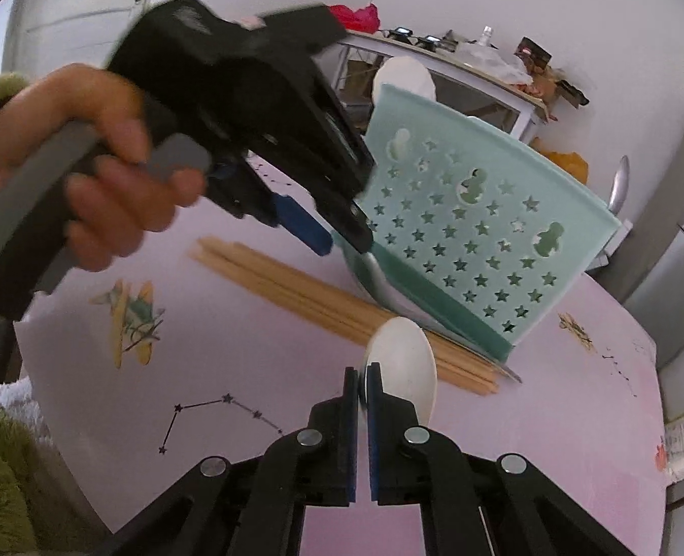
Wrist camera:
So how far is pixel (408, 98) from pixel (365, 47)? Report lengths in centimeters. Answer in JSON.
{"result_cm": 98}

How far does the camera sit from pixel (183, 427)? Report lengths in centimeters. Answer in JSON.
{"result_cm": 13}

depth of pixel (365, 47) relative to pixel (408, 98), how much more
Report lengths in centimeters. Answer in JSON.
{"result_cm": 69}

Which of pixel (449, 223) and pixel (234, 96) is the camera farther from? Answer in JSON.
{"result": "pixel (449, 223)"}

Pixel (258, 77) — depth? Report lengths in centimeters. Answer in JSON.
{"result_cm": 9}

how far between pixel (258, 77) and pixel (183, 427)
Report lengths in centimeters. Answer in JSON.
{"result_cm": 16}

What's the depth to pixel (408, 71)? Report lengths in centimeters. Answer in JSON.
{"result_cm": 21}

